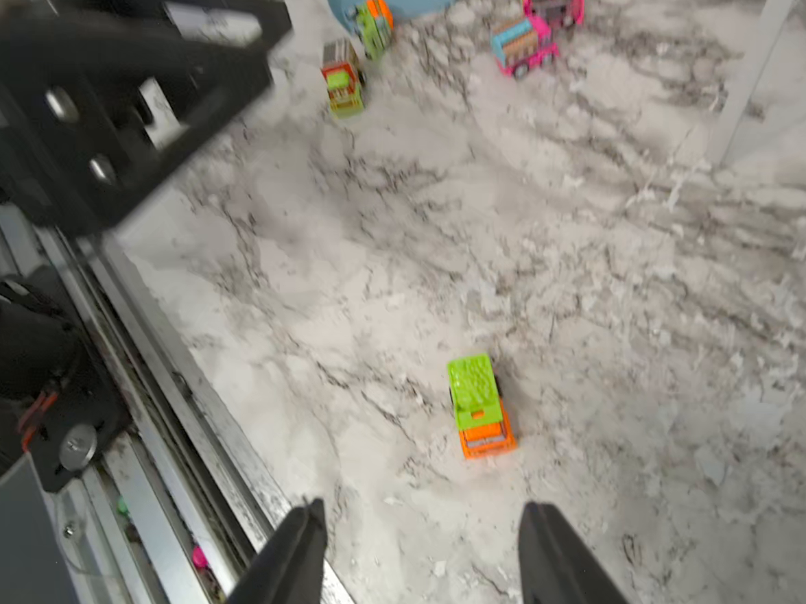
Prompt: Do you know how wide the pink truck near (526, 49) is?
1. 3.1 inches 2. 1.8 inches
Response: 2

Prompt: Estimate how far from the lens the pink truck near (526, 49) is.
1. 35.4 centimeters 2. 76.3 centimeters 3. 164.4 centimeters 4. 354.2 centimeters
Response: 1

